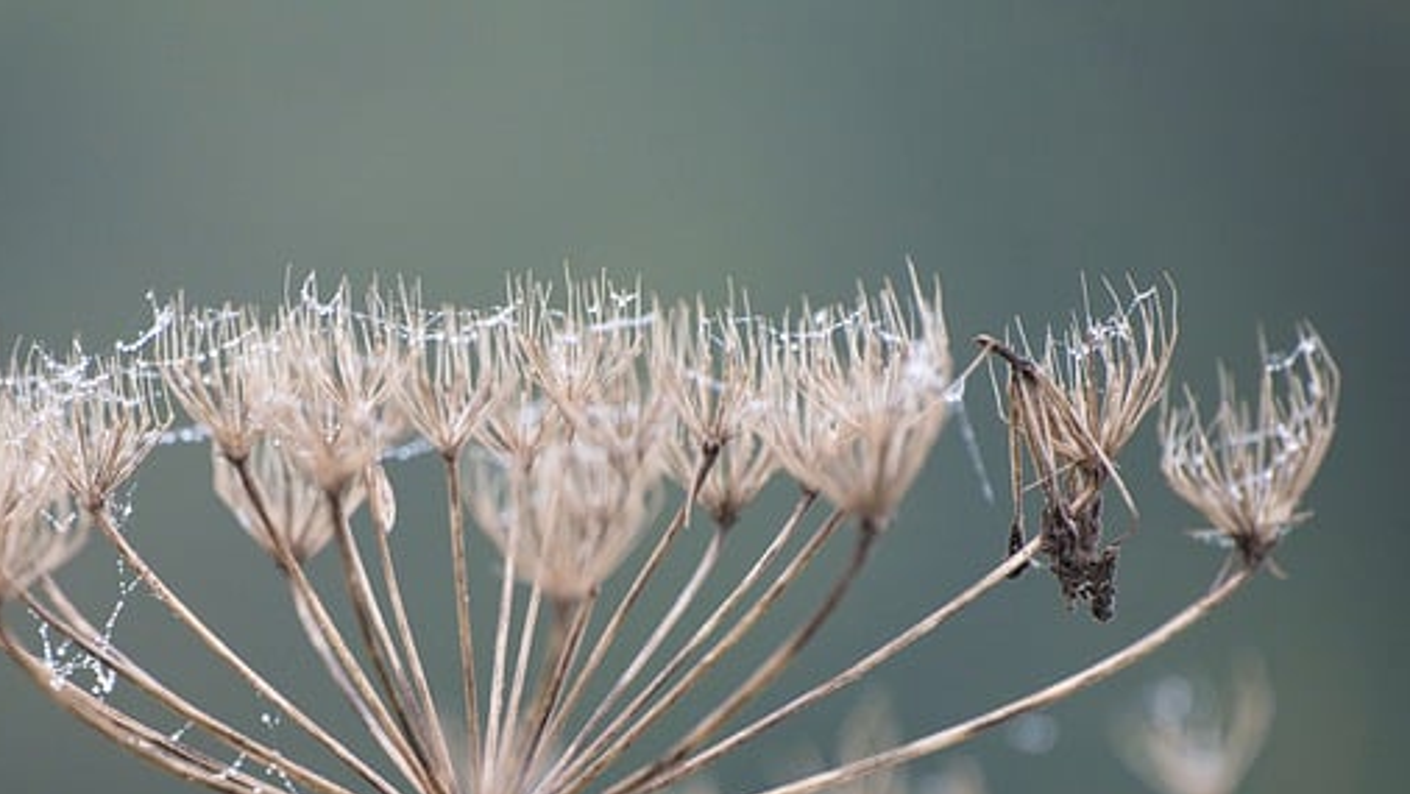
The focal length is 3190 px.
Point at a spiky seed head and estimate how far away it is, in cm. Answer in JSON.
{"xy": [859, 399], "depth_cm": 22.7}
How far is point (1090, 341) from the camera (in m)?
0.242
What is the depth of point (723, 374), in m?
0.242
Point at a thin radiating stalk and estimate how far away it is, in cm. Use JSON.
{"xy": [901, 753], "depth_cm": 22.0}
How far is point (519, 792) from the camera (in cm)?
23.3
